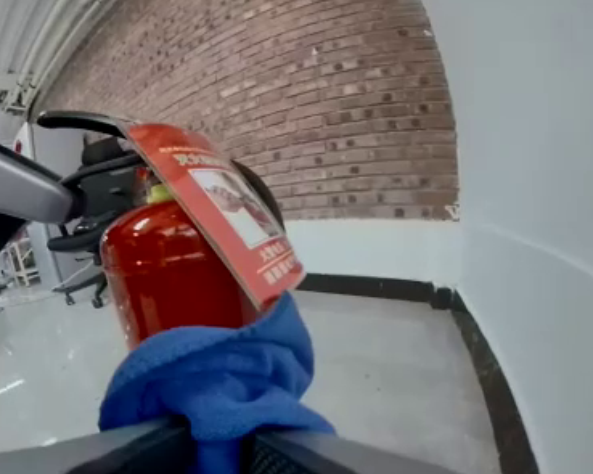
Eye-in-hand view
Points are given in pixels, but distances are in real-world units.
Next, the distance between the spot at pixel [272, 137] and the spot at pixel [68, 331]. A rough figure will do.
55 inches
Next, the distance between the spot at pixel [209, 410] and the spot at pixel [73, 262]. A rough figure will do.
92 inches
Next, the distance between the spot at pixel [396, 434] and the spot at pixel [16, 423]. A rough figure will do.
35 inches
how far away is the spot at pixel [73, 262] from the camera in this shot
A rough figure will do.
59 inches
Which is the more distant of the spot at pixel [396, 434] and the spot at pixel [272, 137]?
the spot at pixel [272, 137]
